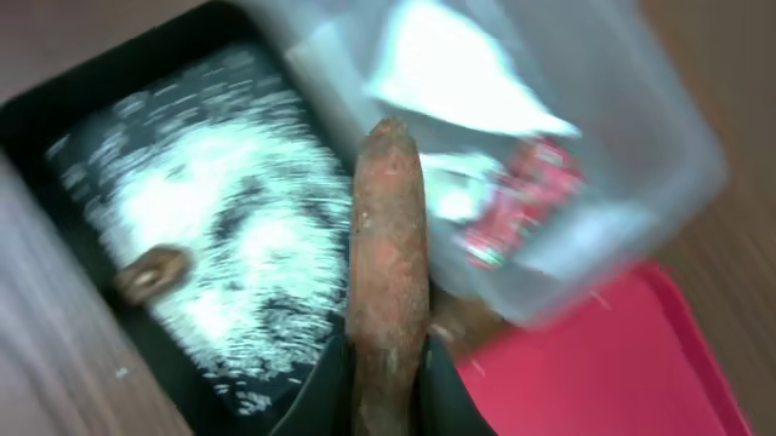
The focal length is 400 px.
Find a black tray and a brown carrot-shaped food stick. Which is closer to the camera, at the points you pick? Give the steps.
Black tray: pixel (49, 133), depth ≈ 27.2 cm
Brown carrot-shaped food stick: pixel (388, 267), depth ≈ 9.0 cm
Compare the depths: 9.0 < 27.2
Closer: brown carrot-shaped food stick
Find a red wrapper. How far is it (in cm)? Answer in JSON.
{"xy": [515, 199], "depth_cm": 32.3}
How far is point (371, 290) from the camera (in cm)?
9.0
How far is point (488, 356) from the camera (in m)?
0.325
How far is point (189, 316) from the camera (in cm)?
28.4
